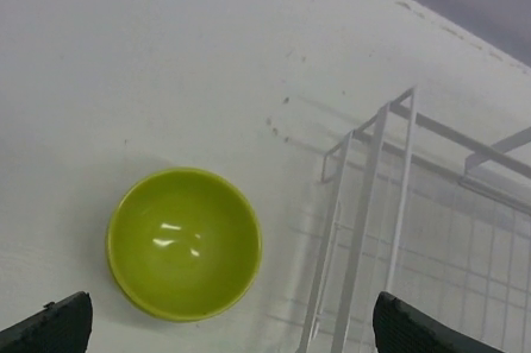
The remaining forward travel before the fingers are even with the lime-green bowl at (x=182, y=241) is 17.2 cm.
Relative to the end effector, the lime-green bowl falls on the left.
